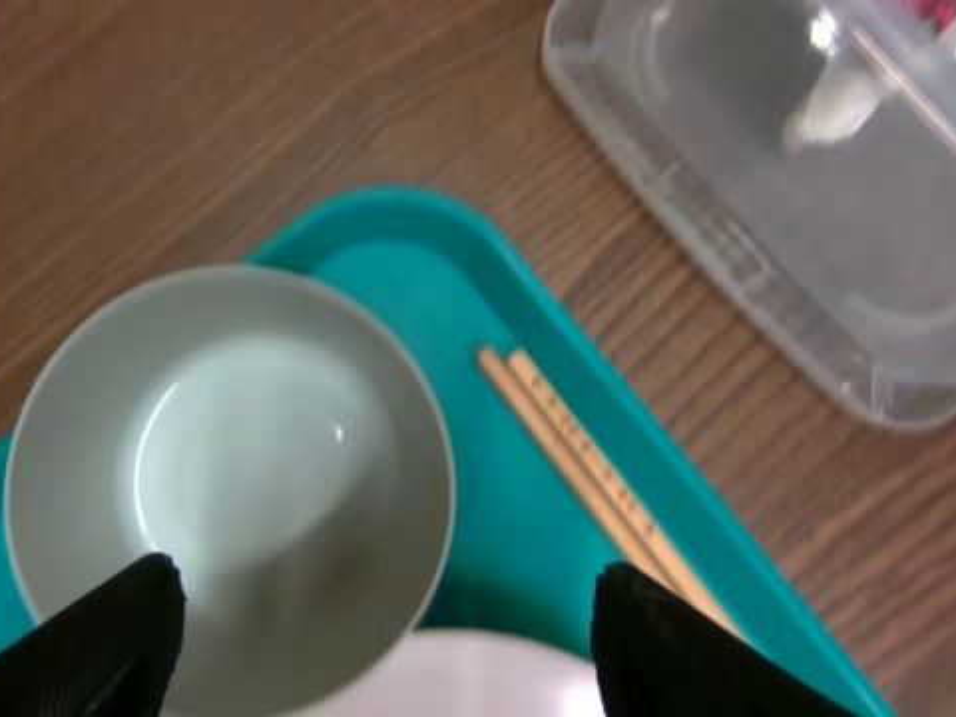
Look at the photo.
Suppose the bowl at 230,469 gets flicked horizontally so it crosses the whole picture before leaving. Does it go left or right? Format: JSON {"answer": "right"}
Which side border of the image, right or left, has less space between it and the bowl at 230,469? Format: JSON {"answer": "left"}
